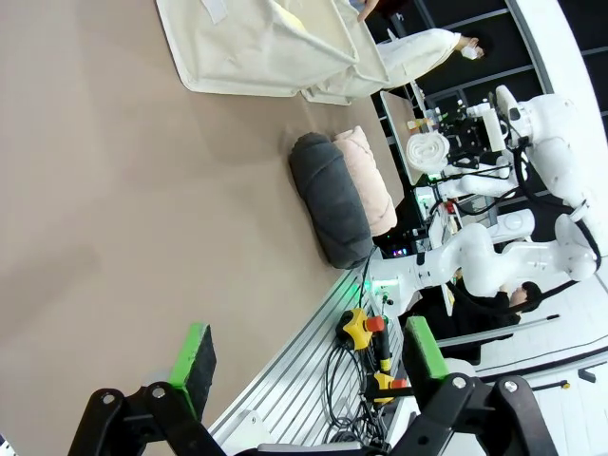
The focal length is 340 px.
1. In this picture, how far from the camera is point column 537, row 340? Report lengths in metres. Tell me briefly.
2.86 m.
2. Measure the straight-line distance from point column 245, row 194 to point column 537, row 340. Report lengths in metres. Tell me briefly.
~3.67 m
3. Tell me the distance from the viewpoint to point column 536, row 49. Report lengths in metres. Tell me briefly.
Around 3.02 m.
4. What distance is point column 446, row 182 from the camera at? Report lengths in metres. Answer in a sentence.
Point column 446, row 182 sits about 1.97 m away.
